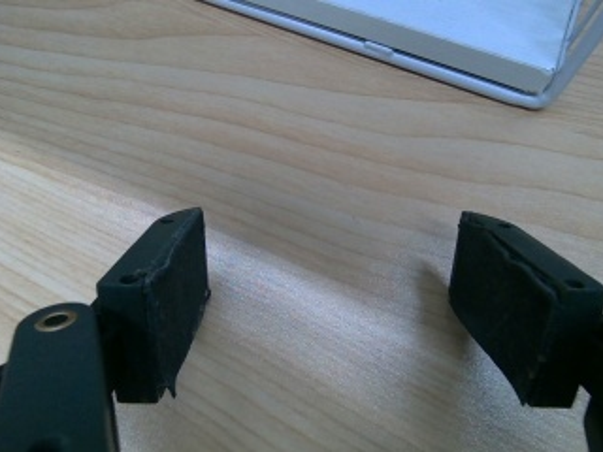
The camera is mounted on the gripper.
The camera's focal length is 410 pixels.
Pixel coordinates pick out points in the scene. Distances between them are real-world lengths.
Operator: What distance is there between the spot at pixel x=159, y=66 and the spot at pixel x=385, y=68? Round it.
Robot: 8 cm
Operator: The spot at pixel x=144, y=322 nearer to the lens than the spot at pixel x=215, y=76?
Robot: Yes
Operator: Tell me how far into the scene the spot at pixel x=345, y=81 sits, measured from the camera. Round it.
Robot: 14 cm
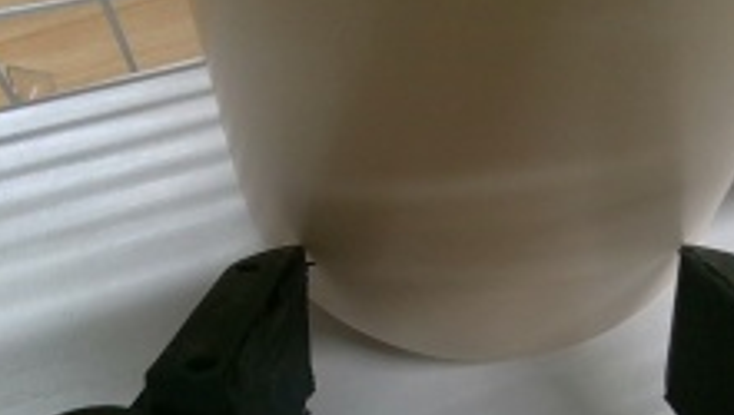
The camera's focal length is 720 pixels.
Operator: What distance is there between the spot at pixel x=396, y=200 and the spot at pixel x=171, y=413? Round it.
Robot: 3 cm
Operator: Tell me how far into the scene the spot at pixel x=636, y=134 sits, measured from the camera. Round it.
Robot: 7 cm
